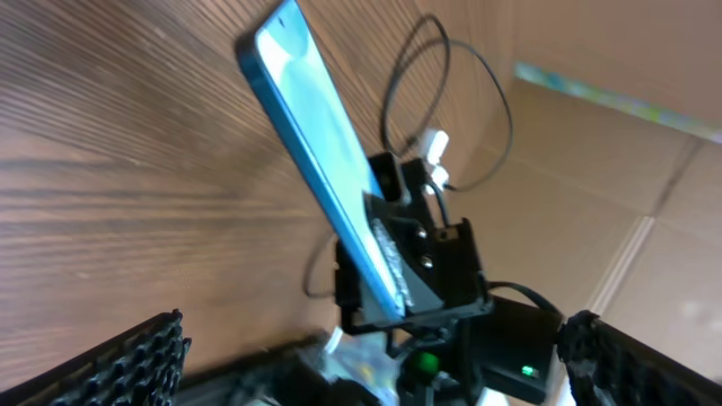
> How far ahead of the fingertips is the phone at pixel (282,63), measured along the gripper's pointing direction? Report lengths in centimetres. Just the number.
6.2
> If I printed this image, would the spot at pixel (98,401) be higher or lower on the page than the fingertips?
lower
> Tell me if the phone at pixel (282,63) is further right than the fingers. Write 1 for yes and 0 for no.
0
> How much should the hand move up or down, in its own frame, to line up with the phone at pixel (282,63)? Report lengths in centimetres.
up 6.0
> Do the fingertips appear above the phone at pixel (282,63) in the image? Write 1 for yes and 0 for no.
0
